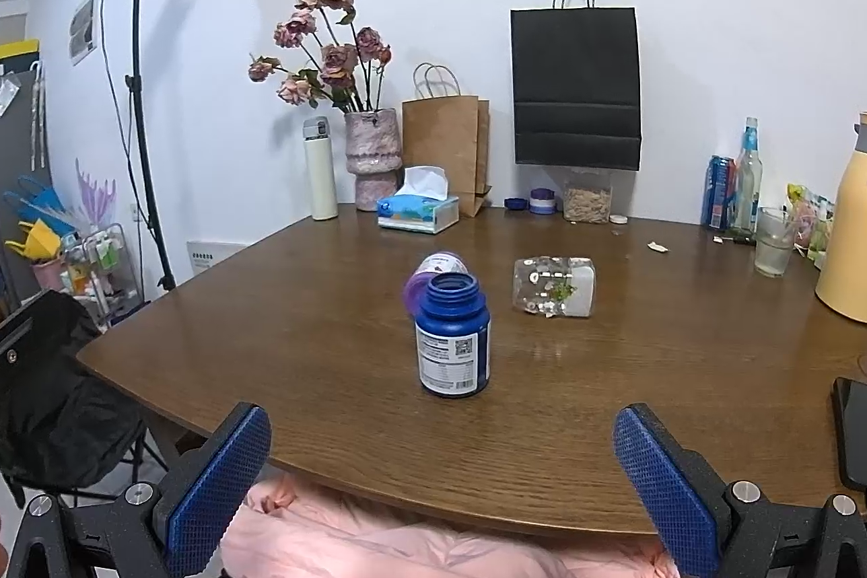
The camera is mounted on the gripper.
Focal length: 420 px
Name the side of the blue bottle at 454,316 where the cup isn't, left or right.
Left
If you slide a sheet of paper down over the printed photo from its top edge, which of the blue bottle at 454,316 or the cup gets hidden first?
The cup
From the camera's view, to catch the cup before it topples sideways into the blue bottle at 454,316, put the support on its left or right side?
Left
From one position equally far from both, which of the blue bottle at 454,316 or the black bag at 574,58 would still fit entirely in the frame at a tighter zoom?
The blue bottle
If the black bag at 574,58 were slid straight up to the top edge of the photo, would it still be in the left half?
No
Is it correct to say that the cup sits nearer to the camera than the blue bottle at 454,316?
No
